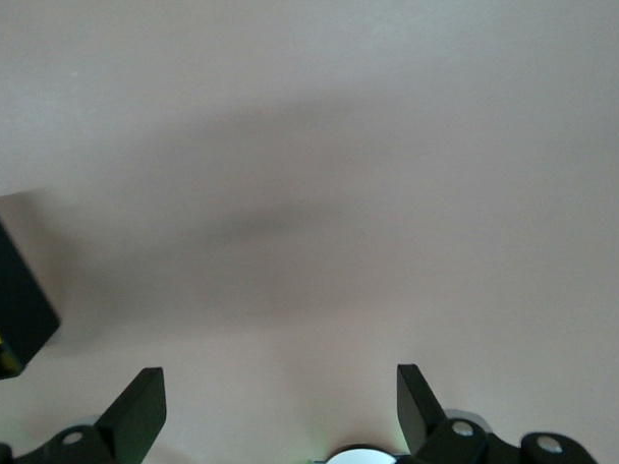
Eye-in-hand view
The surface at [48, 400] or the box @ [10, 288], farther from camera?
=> surface at [48, 400]
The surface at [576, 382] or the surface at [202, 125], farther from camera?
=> surface at [576, 382]
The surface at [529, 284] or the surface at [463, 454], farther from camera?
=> surface at [529, 284]
